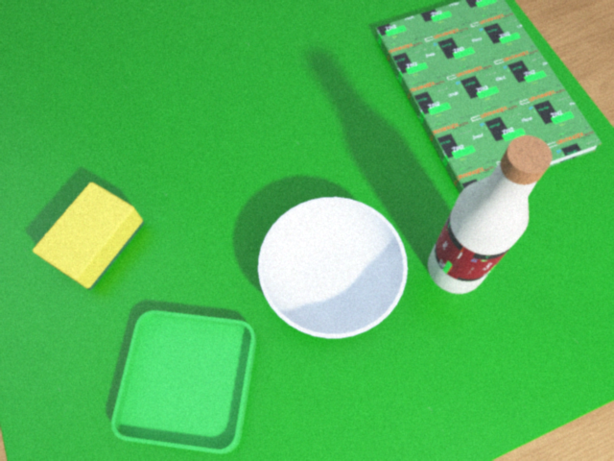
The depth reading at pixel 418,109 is 0.660 m.
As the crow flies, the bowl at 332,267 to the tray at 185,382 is 0.189 m.
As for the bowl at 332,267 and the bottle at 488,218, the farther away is the bowl.
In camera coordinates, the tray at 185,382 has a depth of 0.552 m.
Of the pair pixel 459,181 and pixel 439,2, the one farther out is pixel 439,2.
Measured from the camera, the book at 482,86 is 0.665 m away.
